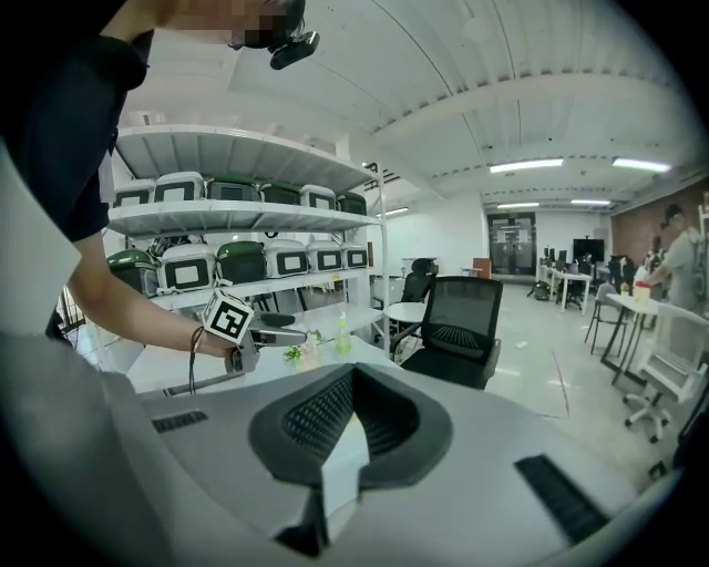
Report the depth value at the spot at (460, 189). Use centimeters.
360.4 centimeters

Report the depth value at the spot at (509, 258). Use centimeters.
423.7 centimeters

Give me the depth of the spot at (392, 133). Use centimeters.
170.7 centimeters

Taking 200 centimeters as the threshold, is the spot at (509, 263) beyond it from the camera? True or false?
true

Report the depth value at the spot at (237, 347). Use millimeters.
264 millimeters

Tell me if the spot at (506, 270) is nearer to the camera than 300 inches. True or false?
true

